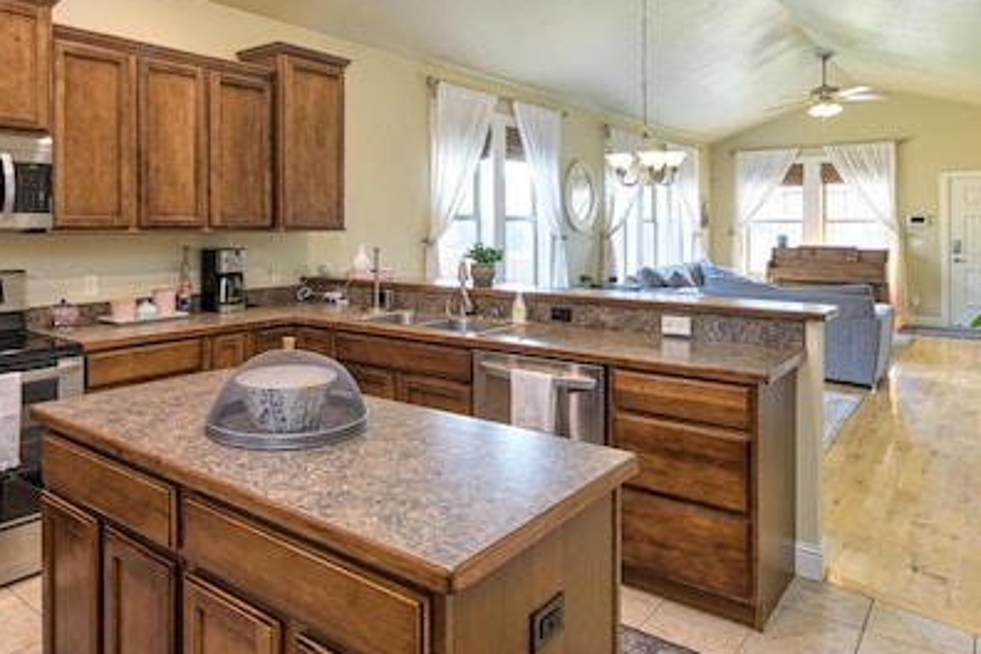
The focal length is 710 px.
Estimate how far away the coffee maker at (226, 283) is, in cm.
424.6
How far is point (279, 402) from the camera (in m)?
1.642
